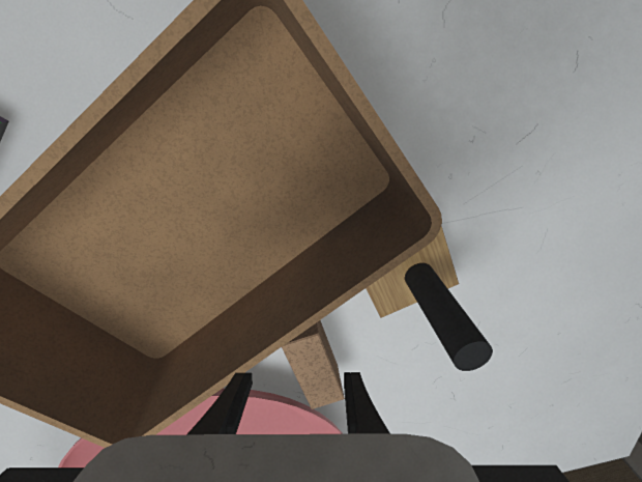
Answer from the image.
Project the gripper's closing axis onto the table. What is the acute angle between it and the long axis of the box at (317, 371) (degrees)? 74 deg
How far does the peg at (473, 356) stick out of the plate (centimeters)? 6.8cm
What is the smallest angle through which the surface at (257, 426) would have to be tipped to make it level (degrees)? 0 deg
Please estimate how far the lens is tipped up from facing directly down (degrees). 30 deg
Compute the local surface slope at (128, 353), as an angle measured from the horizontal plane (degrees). 90 deg
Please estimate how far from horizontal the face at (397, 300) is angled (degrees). 0 deg
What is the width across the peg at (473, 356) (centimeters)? 1.9cm
